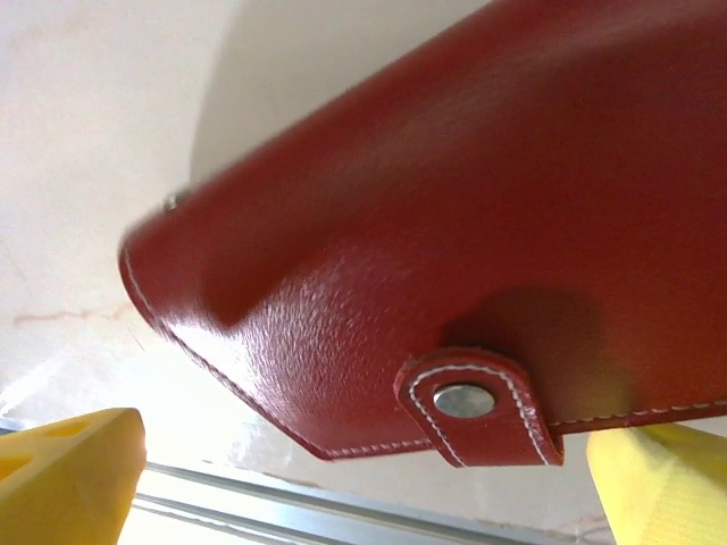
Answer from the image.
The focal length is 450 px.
* **the card holder at pixel (454, 227)-pixel (563, 525) closer to camera:** card holder at pixel (454, 227)
* **pixel (21, 181) observed depth (m):** 0.11
* **pixel (108, 95) depth (from camera) (m):** 0.09
